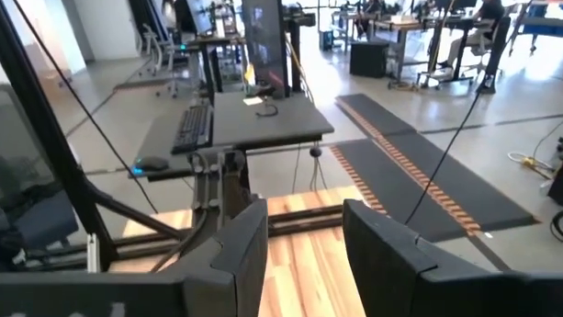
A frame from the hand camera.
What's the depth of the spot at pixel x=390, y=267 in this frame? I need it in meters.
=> approximately 0.069 m
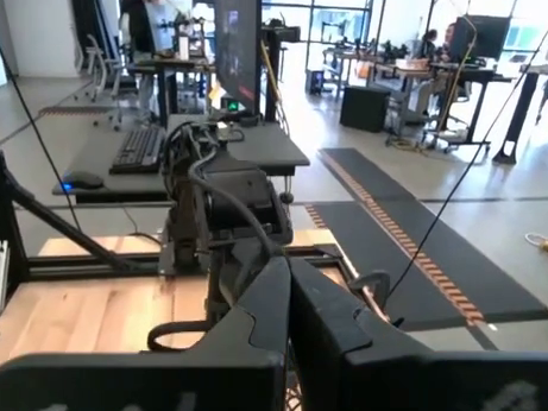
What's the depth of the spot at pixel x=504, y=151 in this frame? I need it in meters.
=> approximately 4.886 m
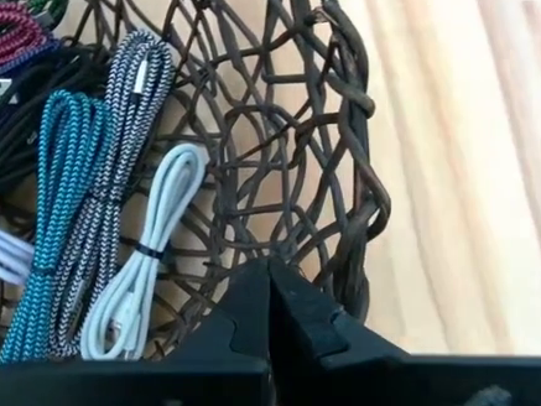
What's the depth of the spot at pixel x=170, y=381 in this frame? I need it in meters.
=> approximately 0.033 m
